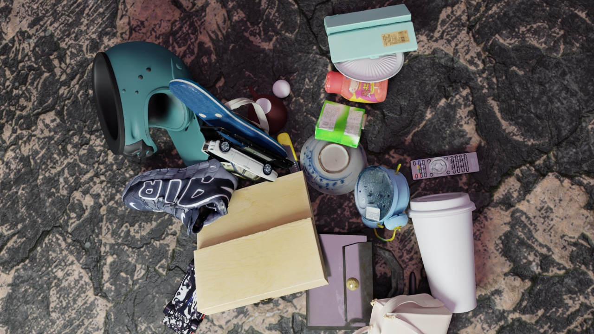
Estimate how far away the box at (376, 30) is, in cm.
93.0
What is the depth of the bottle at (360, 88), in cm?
93.6
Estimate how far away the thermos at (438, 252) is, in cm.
85.7
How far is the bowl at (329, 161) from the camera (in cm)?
91.8
